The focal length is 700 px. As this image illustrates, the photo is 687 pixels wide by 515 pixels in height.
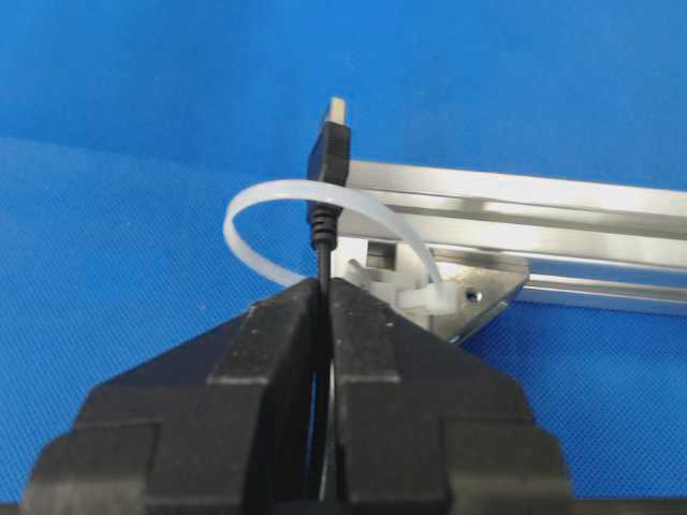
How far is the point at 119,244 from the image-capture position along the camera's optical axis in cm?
22.6

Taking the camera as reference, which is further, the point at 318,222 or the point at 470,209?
the point at 470,209

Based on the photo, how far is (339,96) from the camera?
26.7 centimetres

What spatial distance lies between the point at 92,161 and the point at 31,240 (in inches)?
1.42

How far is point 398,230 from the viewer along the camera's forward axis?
148 mm

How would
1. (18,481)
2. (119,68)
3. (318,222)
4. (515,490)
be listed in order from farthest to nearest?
(119,68) → (18,481) → (318,222) → (515,490)

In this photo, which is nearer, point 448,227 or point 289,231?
point 448,227

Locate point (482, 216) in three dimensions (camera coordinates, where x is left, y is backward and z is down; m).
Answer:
(-0.043, -0.208, -0.015)

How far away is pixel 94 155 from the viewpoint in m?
0.244

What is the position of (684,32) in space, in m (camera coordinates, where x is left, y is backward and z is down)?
(-0.149, -0.301, -0.102)

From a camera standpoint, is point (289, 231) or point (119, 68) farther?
point (119, 68)

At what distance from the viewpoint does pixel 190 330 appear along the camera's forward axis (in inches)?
8.35

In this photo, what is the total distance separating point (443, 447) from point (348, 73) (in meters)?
0.223

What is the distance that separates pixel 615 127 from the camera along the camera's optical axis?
0.269 m

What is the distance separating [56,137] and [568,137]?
0.188 m

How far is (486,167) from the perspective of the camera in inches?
10.01

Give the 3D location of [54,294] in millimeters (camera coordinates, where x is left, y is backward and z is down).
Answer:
(88, -215, 8)

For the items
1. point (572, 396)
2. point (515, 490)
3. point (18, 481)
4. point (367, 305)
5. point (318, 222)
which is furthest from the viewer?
point (572, 396)

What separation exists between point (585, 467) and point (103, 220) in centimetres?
16.8

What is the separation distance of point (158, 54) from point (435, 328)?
162 mm

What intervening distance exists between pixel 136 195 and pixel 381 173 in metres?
0.085

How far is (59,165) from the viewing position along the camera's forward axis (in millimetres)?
240

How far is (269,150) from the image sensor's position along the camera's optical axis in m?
0.251
